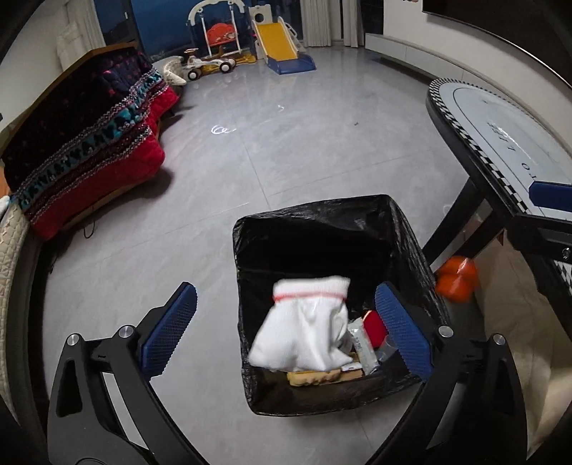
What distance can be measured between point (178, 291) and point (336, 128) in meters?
1.04

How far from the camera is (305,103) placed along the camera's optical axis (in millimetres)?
1166

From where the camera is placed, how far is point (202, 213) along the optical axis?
725 millimetres

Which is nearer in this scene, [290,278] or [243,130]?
[290,278]

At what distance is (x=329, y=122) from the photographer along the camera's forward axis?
1.00m

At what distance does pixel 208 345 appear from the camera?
1.549 feet

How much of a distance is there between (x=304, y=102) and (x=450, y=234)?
120.5 cm

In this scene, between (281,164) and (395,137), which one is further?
(395,137)

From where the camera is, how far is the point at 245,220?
39.8 centimetres

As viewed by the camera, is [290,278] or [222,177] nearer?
[290,278]

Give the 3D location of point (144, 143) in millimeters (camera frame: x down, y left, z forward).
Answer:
(-320, 541, 660)

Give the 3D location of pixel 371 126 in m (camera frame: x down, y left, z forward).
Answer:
(-0.507, -0.420, 0.967)

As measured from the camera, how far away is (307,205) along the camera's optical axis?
0.40 metres

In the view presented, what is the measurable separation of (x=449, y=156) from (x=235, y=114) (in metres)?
1.20

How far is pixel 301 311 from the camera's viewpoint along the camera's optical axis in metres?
0.15

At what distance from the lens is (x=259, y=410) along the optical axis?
22.0 centimetres

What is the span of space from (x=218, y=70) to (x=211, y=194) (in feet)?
7.11

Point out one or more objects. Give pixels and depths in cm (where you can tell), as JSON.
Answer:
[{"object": "bin", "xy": [324, 222], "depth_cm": 38.2}, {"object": "white glove", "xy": [304, 326]}]
